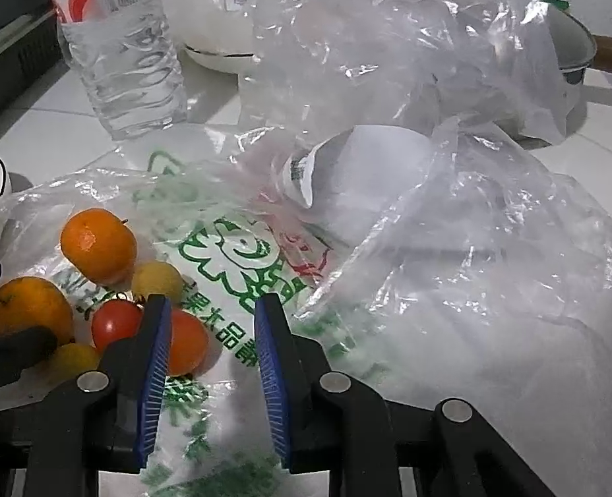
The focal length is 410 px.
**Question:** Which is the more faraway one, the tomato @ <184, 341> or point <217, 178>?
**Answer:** point <217, 178>

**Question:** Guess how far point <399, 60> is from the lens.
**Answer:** 15.1 cm

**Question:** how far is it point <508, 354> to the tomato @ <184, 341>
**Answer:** 13.2 cm

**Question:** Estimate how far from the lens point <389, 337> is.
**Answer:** 16.5 cm

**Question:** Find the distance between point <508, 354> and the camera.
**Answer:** 14.8 cm

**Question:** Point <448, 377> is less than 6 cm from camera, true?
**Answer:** no

